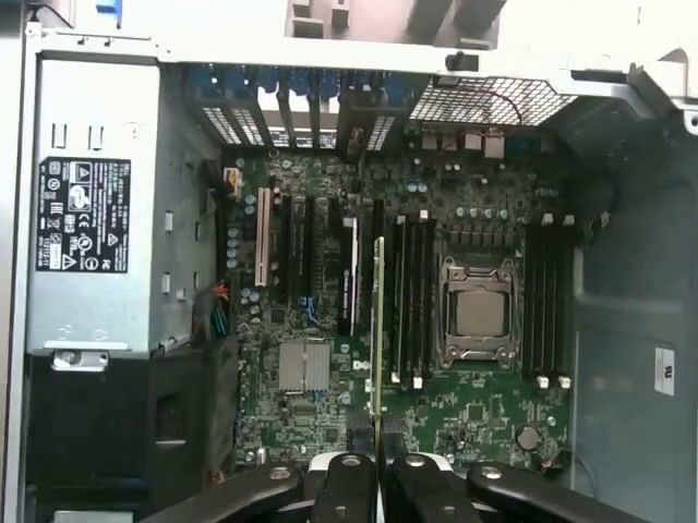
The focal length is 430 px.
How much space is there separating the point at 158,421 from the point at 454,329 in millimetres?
254

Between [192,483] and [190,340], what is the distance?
92 mm

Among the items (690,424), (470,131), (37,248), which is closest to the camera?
(37,248)

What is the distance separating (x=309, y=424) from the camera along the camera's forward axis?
0.390 meters

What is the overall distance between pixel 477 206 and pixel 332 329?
17.6cm

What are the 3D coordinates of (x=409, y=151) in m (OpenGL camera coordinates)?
(0.057, 0.106, -0.396)

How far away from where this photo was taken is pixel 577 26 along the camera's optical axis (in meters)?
0.427

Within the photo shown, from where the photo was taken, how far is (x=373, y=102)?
0.286 meters

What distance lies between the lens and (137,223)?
24.2cm

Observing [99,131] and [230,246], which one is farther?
[230,246]

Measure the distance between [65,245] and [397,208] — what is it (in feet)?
0.856

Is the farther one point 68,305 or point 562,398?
point 562,398

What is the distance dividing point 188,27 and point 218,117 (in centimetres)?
16.1

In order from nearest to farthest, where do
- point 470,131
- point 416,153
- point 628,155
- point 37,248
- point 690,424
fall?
point 37,248
point 690,424
point 628,155
point 470,131
point 416,153

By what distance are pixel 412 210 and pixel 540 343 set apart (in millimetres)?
172

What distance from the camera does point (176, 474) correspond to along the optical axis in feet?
0.841

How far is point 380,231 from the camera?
390mm

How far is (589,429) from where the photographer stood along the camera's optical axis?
1.231 ft

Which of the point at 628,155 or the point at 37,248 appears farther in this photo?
the point at 628,155

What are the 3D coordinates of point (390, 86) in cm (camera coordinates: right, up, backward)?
(2.8, 11.6, -27.6)

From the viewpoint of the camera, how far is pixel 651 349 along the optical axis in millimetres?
306

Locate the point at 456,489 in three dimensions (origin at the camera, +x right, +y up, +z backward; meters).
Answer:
(0.027, -0.055, -0.105)

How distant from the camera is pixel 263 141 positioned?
1.211 feet
